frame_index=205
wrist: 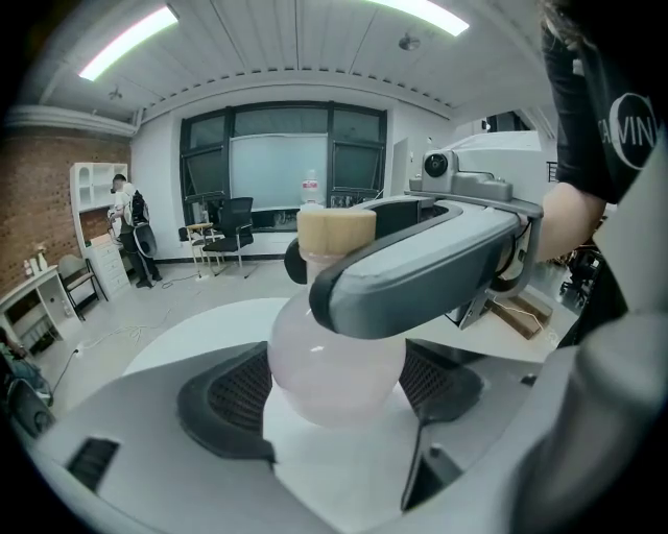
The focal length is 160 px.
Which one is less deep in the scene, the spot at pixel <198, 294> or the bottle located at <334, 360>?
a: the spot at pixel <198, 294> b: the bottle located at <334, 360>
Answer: b: the bottle located at <334, 360>
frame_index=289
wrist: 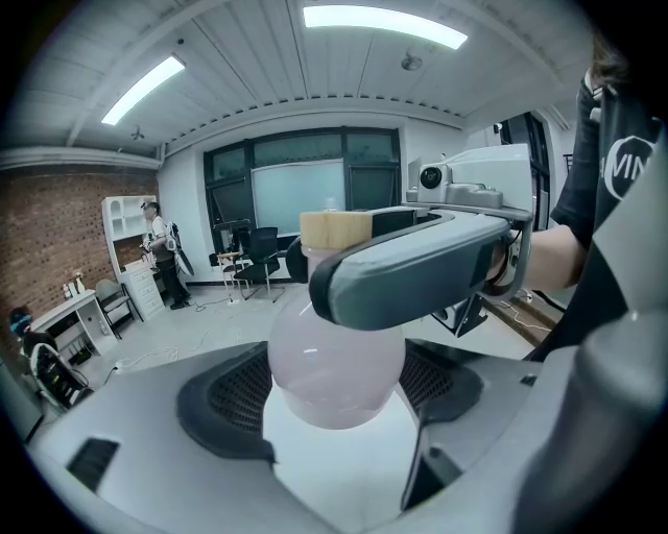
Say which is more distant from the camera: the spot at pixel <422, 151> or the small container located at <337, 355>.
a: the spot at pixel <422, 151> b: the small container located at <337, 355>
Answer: a: the spot at pixel <422, 151>
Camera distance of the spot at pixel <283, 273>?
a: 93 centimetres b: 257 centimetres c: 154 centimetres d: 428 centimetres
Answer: b: 257 centimetres
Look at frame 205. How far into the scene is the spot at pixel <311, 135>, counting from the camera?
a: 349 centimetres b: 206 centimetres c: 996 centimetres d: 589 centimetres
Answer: b: 206 centimetres
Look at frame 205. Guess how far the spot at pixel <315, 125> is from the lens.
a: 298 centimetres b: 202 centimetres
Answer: b: 202 centimetres
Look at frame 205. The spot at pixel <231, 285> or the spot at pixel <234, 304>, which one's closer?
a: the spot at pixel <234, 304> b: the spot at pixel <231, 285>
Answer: a: the spot at pixel <234, 304>
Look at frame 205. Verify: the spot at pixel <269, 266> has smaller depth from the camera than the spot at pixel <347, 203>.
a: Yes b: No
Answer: a: Yes
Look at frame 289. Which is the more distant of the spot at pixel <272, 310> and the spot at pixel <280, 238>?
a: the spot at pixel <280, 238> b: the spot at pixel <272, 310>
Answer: a: the spot at pixel <280, 238>
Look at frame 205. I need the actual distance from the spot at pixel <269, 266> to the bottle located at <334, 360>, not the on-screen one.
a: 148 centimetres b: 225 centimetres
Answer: b: 225 centimetres
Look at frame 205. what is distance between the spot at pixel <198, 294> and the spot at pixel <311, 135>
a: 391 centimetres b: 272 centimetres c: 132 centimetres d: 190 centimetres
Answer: b: 272 centimetres
